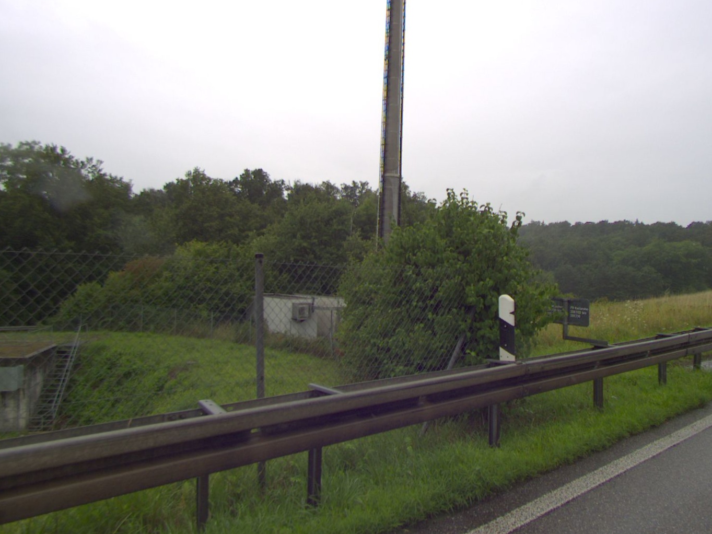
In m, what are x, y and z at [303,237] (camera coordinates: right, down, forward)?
(-4.39, -2.37, 43.44)

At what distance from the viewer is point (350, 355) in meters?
7.79

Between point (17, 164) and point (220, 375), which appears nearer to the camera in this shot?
point (220, 375)

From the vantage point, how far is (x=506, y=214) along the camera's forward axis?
5810 mm

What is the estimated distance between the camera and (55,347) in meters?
26.4

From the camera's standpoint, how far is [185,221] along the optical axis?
2627 inches

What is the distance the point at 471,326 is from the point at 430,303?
0.75 meters

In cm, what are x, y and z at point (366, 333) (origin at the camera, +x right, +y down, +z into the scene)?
(16, 90, 729)

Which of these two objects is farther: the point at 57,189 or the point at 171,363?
the point at 57,189

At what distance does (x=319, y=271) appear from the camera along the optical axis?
41290 mm

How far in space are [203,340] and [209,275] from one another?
21.0ft

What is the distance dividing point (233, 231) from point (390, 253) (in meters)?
64.5

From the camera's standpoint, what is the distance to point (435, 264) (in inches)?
238

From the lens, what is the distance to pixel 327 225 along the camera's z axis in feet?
159

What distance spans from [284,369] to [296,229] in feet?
66.7

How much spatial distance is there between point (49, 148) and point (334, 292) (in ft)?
199

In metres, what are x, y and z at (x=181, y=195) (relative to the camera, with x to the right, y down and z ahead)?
(-23.15, -9.18, 69.61)

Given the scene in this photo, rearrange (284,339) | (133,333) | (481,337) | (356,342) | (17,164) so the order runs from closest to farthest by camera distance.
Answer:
1. (481,337)
2. (356,342)
3. (284,339)
4. (133,333)
5. (17,164)

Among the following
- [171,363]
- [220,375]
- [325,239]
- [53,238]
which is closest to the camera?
[220,375]

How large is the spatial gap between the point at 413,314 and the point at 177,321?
1127 inches

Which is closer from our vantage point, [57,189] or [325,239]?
[325,239]

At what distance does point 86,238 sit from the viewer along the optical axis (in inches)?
2205

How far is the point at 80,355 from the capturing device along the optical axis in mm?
27378
